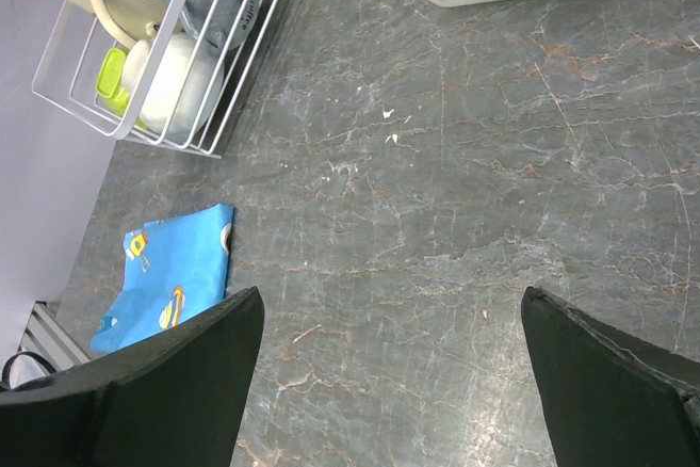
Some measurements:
How far forward of the tool tip is the folded blue cloth @ column 176, row 271, along the tool axis? 200 mm.
Relative to the gripper, is the folded blue cloth @ column 176, row 271 on the left? Reply YES or NO. YES.
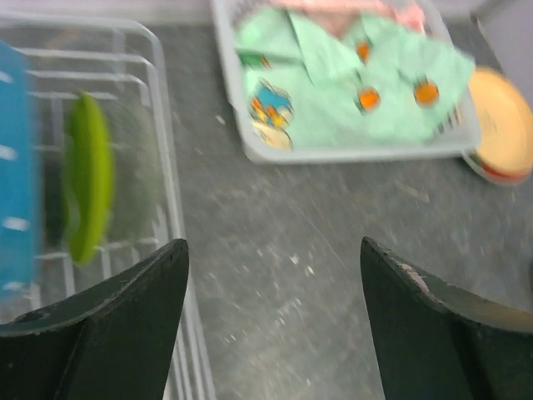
How far forward of the tool tip is the lime-green plate @ column 88, row 196, along the tool axis? 100 mm.
Relative to the gripper, is the lime-green plate @ column 88, row 196 on the left? Reply YES or NO. YES.
